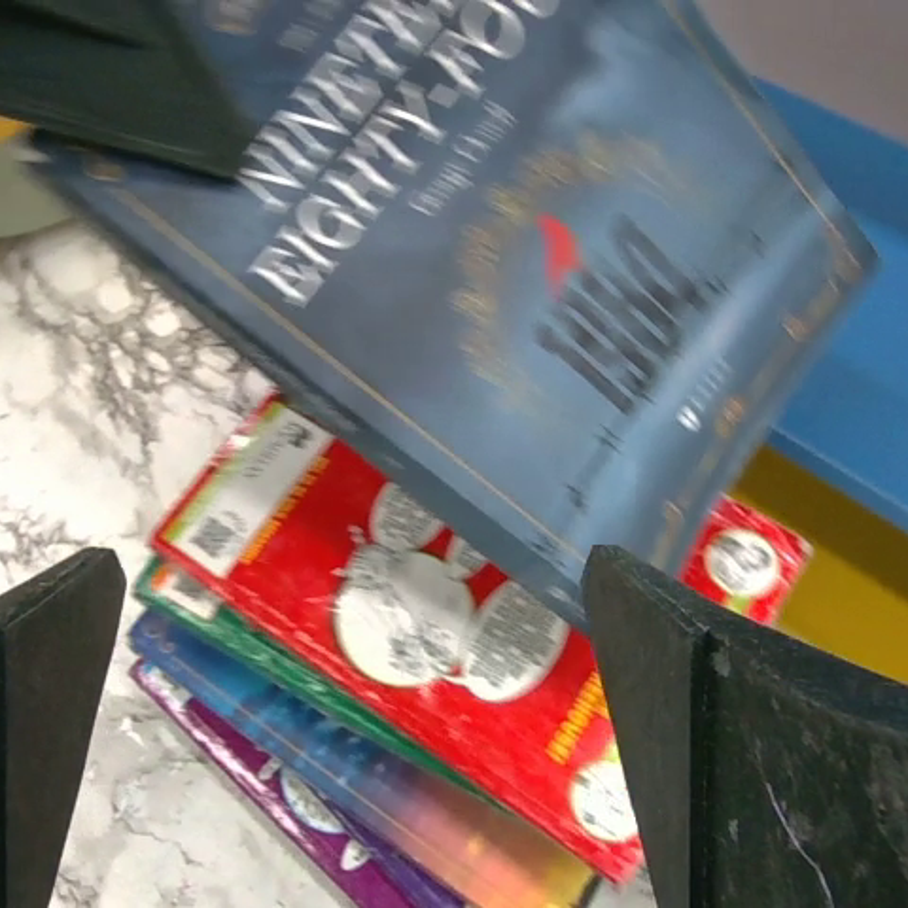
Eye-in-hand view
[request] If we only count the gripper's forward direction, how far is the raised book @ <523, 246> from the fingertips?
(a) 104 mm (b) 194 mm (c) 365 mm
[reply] a
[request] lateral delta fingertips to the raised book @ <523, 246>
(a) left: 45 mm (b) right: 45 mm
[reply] b
